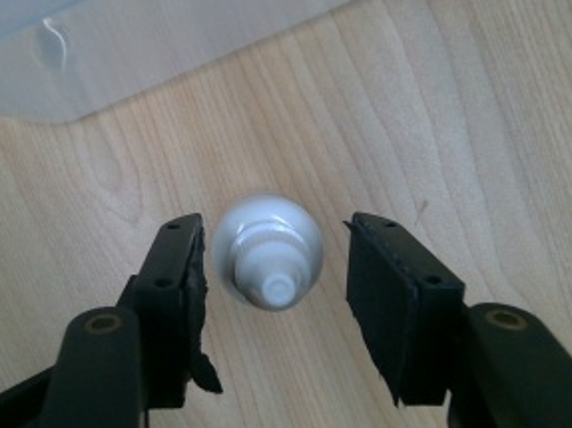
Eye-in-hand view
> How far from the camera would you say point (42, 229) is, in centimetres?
Roughly 15.5 centimetres from the viewpoint.
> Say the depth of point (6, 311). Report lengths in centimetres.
Close to 15.7 centimetres.
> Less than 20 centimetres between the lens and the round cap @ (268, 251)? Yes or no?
Yes
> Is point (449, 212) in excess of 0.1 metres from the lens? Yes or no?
Yes
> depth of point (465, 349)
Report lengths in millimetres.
It's roughly 71 millimetres from the lens.
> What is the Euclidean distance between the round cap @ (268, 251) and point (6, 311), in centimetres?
It comes to 12.7 centimetres.
